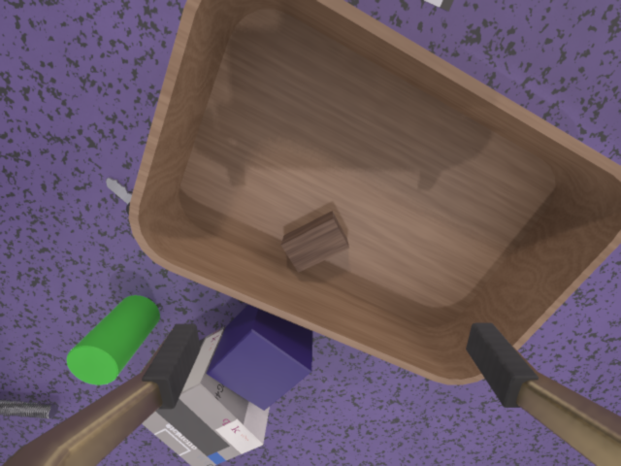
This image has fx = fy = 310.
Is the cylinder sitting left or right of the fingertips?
left
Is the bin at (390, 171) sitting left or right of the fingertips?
right
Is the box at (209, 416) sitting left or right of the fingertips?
left
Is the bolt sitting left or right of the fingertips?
left
